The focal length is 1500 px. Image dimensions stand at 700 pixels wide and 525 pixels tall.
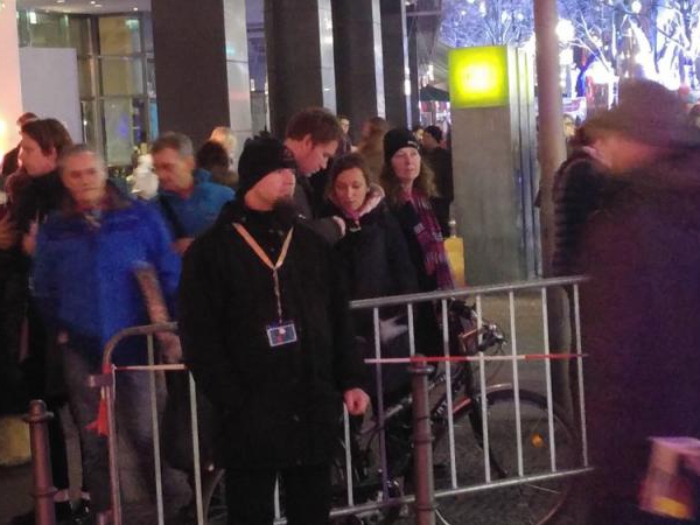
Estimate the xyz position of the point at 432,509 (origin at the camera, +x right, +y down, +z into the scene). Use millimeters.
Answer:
(345, 1035, 6318)

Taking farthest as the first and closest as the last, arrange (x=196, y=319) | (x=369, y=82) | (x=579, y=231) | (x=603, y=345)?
(x=369, y=82), (x=579, y=231), (x=196, y=319), (x=603, y=345)

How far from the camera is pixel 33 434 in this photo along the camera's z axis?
18.5 feet

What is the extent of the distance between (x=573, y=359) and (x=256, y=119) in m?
32.7

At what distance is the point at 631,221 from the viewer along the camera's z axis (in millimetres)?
4142

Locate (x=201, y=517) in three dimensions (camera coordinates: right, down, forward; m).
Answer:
(-0.68, 1.16, 6.82)

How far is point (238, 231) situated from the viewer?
18.4ft

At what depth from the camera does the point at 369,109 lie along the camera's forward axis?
3234cm

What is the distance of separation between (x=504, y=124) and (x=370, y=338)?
28.3ft

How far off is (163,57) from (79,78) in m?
15.4

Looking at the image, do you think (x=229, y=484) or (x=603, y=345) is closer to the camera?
(x=603, y=345)

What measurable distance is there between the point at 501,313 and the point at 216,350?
8.45 metres

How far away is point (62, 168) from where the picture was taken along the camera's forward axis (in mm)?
6979

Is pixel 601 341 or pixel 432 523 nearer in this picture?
pixel 601 341

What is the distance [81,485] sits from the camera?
28.6 feet

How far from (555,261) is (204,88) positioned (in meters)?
11.7

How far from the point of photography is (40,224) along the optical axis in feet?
24.1

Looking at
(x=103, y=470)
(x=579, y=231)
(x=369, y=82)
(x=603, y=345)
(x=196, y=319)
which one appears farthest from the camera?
(x=369, y=82)

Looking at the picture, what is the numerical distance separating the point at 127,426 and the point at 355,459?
4.17 ft

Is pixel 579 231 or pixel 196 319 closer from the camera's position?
pixel 196 319

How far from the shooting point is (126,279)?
677cm

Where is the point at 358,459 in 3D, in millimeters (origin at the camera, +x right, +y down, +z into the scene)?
(43, 974, 7450)

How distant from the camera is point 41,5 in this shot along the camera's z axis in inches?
1214
